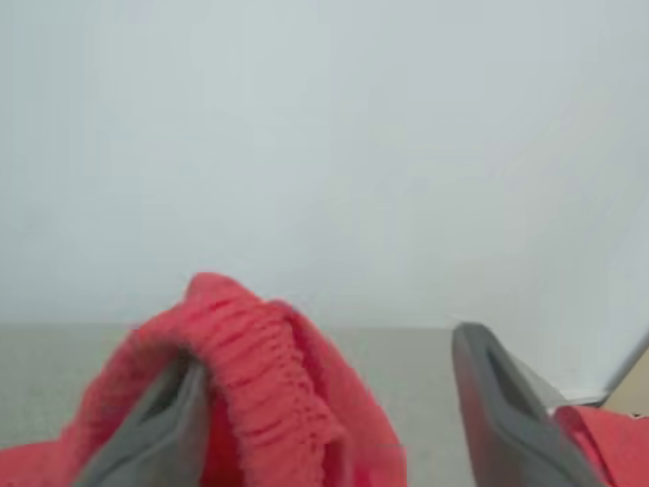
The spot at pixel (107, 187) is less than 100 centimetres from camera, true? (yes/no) Yes
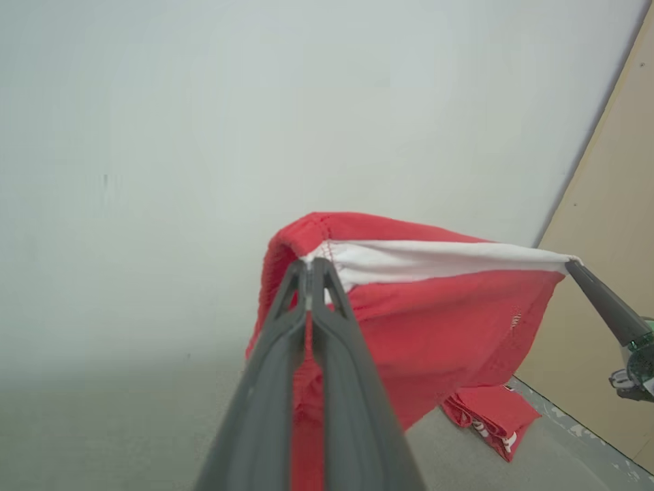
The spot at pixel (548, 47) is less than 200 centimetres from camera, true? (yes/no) Yes
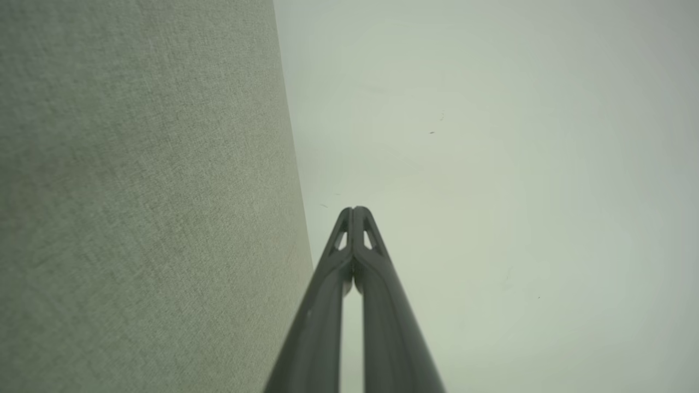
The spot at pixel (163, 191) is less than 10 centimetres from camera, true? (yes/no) No
